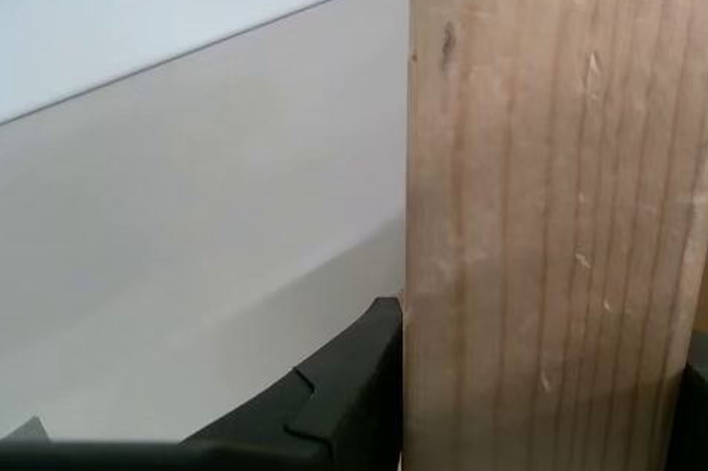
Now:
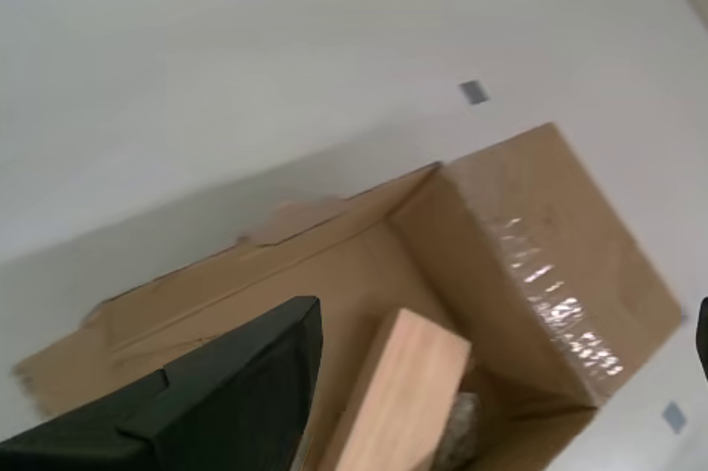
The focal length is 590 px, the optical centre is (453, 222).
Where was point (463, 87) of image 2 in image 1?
hidden
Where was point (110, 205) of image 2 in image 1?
[347, 235]
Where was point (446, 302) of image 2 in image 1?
hidden
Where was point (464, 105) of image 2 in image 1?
hidden
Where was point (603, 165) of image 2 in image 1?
out of view
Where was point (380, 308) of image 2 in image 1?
hidden
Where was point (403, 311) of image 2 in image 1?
hidden
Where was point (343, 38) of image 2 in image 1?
hidden
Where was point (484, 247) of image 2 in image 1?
hidden
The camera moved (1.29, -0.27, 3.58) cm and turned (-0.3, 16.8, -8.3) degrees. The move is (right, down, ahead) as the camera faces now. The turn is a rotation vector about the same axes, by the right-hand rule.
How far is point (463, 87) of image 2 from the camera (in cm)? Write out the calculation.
In image 1: hidden, so can't triangulate
Depth ≈ 58.7 cm
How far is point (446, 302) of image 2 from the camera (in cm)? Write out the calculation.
In image 1: hidden, so can't triangulate
Depth ≈ 46.8 cm
